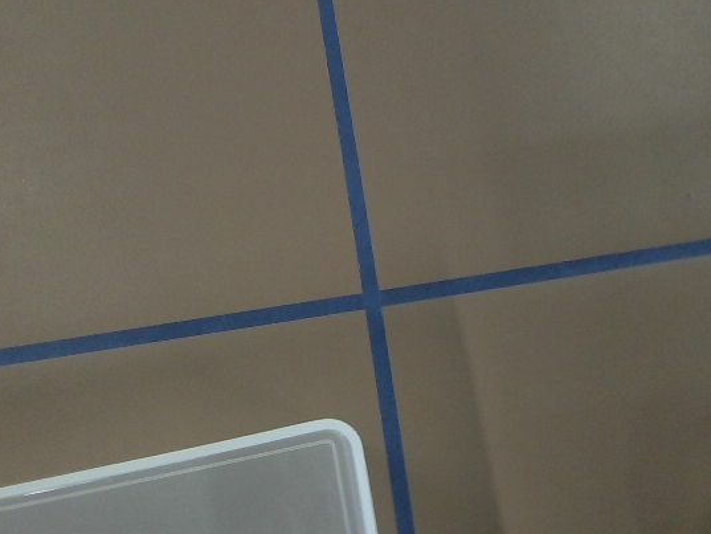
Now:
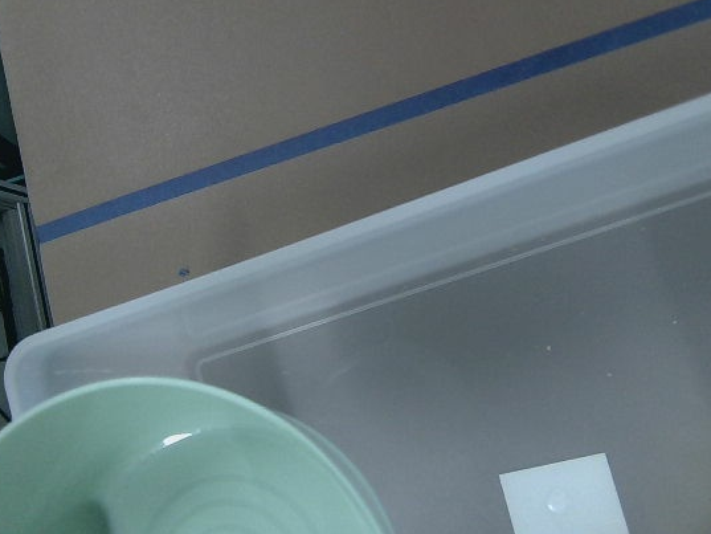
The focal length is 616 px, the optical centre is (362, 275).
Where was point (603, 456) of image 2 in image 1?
out of view
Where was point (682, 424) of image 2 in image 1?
out of view
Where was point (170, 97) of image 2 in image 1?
out of view
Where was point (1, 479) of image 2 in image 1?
out of view
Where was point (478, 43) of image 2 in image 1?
[122, 300]
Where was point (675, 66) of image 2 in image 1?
[260, 346]
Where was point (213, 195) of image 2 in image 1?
out of view
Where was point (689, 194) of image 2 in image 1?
[253, 445]
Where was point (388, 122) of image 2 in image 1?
[40, 353]
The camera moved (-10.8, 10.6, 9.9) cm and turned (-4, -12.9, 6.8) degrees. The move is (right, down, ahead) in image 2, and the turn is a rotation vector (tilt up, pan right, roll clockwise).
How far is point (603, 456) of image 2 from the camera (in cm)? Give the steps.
Same point in image 1: out of view, so can't triangulate
Depth ~ 25.6 cm
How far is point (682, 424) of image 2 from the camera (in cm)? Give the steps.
Same point in image 1: out of view, so can't triangulate
Depth ~ 25.0 cm
